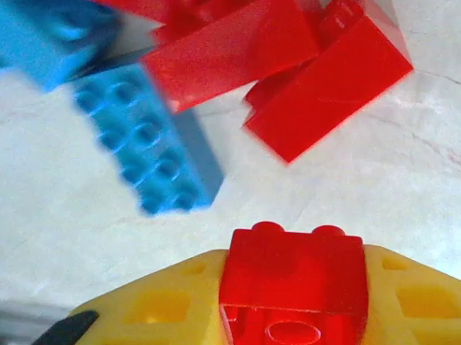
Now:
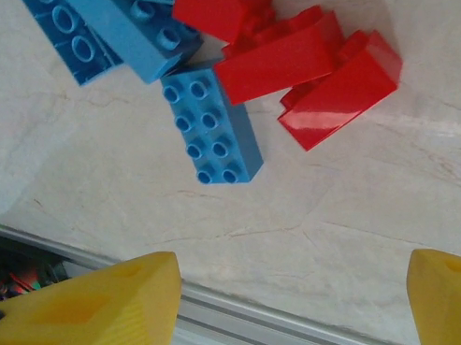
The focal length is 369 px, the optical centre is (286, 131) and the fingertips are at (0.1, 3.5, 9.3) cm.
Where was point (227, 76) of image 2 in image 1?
[164, 70]
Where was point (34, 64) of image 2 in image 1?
out of view
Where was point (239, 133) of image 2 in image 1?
[190, 146]
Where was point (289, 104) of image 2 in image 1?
[258, 102]
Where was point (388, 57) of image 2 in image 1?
[388, 27]
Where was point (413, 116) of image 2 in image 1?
[416, 101]
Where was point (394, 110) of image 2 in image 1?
[392, 96]
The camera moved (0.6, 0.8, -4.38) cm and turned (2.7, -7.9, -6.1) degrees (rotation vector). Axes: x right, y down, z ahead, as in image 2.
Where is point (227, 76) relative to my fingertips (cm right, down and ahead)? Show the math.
In image 1: (164, 70)
Lens distortion: small
With the camera's turn undone = (164, 70) rotated by (-2.7, 7.9, 6.1) degrees = (225, 80)
Shift in y = 80 − 76 = 4 px, too small to triangulate
Depth by eye ≈ 15.3 cm
Right of the camera = (x − centre x) × depth ÷ focal length = (227 − 286) × 15.3 ÷ 369 = -2.4 cm
Down from the camera = (y − centre y) × depth ÷ focal length = (76 − 131) × 15.3 ÷ 369 = -2.3 cm
Offset = (right, down, depth) − fingertips = (-2.4, -2.3, 15.3) − (0.1, 3.5, 9.3) = (-2.5, -5.8, 6.0) cm
Between the fingers? no
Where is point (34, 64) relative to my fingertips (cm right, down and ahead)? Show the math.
In image 1: out of view, so can't triangulate
Depth by eye ≈ 23.5 cm
Right of the camera ≈ -16.3 cm
Down from the camera ≈ -4.3 cm
Offset = (right, down, depth) − fingertips = (-16.3, -4.3, 23.5) − (0.1, 3.5, 9.3) = (-16.4, -7.8, 14.2) cm
Between the fingers? no
